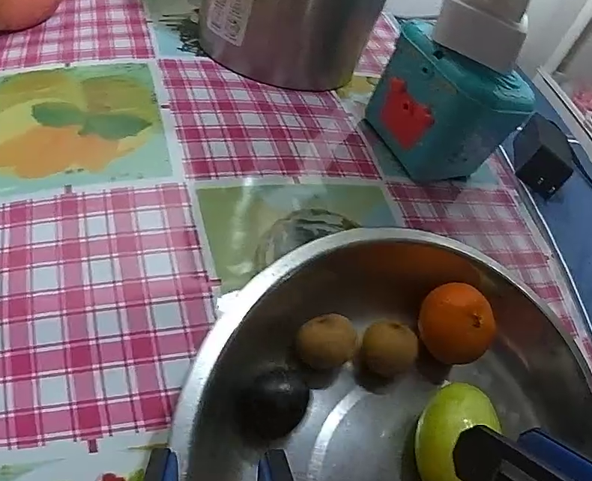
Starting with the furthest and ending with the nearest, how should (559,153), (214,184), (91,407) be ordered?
(559,153) > (214,184) > (91,407)

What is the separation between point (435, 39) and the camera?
9.36 inches

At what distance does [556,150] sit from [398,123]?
0.508 feet

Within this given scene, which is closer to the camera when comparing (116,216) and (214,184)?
(116,216)

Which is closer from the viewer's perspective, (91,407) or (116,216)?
(91,407)

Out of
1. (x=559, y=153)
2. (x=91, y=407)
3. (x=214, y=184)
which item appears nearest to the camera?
(x=91, y=407)

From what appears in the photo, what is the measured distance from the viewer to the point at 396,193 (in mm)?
284

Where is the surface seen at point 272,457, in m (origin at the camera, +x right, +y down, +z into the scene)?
(-0.005, 0.055, 0.108)

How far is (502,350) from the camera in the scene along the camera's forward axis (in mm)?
232

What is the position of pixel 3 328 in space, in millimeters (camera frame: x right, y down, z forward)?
(-122, 33, 162)

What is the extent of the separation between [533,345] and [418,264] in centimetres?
8.3

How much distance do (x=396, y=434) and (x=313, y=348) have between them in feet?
0.192

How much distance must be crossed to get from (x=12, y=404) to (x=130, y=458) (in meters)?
0.053

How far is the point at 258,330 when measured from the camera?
0.175 metres

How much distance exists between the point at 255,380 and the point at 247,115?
17.2 cm

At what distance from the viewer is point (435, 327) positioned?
0.206m

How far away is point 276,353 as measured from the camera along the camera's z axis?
0.186 meters

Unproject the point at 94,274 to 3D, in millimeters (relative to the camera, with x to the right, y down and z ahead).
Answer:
(-89, 13, 190)

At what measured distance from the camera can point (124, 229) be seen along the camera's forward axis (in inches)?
8.24

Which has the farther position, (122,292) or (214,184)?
(214,184)

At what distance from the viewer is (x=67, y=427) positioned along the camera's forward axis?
0.491 feet

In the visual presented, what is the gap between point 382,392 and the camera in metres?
0.203

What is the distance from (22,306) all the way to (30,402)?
4.4 centimetres
